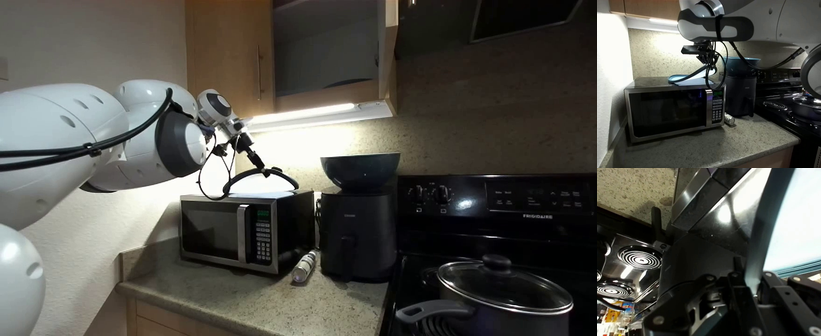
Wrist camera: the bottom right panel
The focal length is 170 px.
(1) Find the distance between the surface at (608,282) and the camera.
Solution: about 93.0 centimeters
(2) The surface at (622,285) is how far from the surface at (770,326)?
Solution: about 102.3 centimeters
(3) Depth check: is the surface at (662,300) in front of the surface at (640,276) from the camera's point of view? Return a boolean.
Solution: true
(4) What depth does the camera see the surface at (707,299) at?
Solution: about 11.7 centimeters
(5) Distance of the surface at (655,221) from the lens?
Solution: about 49.5 centimeters
(6) Is the surface at (622,285) more distant from the camera than 40 centimeters? Return a boolean.
Solution: true
(7) Find the distance between the surface at (707,299) and the surface at (608,282).
Solution: about 98.0 centimeters
